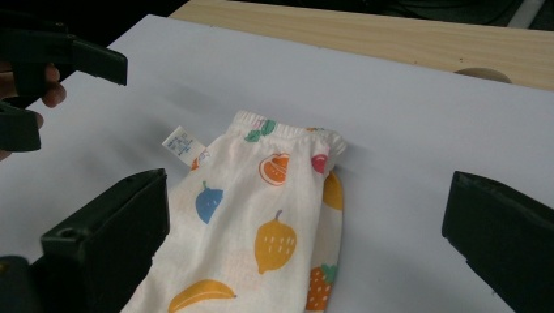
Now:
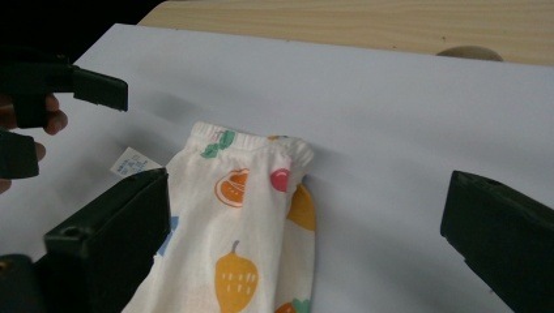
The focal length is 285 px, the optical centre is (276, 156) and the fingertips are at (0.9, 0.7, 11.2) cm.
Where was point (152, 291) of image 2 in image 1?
[198, 249]
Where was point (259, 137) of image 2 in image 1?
[298, 128]
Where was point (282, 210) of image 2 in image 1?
[321, 188]
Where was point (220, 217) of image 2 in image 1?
[260, 192]
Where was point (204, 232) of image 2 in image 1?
[245, 205]
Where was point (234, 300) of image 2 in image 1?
[274, 259]
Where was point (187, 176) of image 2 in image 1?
[230, 156]
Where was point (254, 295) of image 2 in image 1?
[292, 256]
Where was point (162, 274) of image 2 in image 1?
[209, 235]
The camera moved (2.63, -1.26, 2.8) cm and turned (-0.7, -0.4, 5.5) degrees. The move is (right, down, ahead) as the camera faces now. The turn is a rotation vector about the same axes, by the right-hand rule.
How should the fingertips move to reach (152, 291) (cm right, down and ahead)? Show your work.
Same point in image 1: (198, 249)
Lens distortion: small
Without the rotation = (198, 249) rotated by (0.7, 0.4, -5.5) degrees = (209, 252)
Shift in x = 209 - 152 = 57 px
Pixels from centre = 209 - 276 = -67 px
Depth = (focal length * move right - pixels from centre * move ahead) / shift = (285 * 2.63 - (-67) * 2.8) / 57 = (749.55 - (-187.6)) / 57 = 937.15 / 57 = 16.4 cm
Right of the camera = (x - centre x) * depth / focal length = (152 - 276) * 16.4 / 285 = -7.1 cm
Down from the camera = (y - centre y) * depth / focal length = (291 - 156) * 16.4 / 285 = 7.8 cm
From the fingertips = (right, down, depth) - fingertips = (-7.1, 7.8, 16.4) - (0.9, 0.7, 11.2) = (-8.0, 7.1, 5.2) cm
Is that point where the fingertips would close? no
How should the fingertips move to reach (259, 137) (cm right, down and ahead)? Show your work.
Same point in image 1: (298, 128)
Lens distortion: small
Without the rotation = (298, 128) rotated by (0.7, 0.4, -5.5) degrees = (297, 122)
Shift in x = 297 - 259 = 38 px
Pixels from centre = 297 - 276 = 21 px
Depth = (focal length * move right - pixels from centre * move ahead) / shift = (285 * 2.63 - 21 * 2.8) / 38 = (749.55 - 58.8) / 38 = 690.75 / 38 = 18.2 cm
Right of the camera = (x - centre x) * depth / focal length = (259 - 276) * 18.2 / 285 = -1.1 cm
Down from the camera = (y - centre y) * depth / focal length = (137 - 156) * 18.2 / 285 = -1.2 cm
From the fingertips = (right, down, depth) - fingertips = (-1.1, -1.2, 18.2) - (0.9, 0.7, 11.2) = (-2.0, -1.9, 7.0) cm
Is that point where the fingertips would close? no
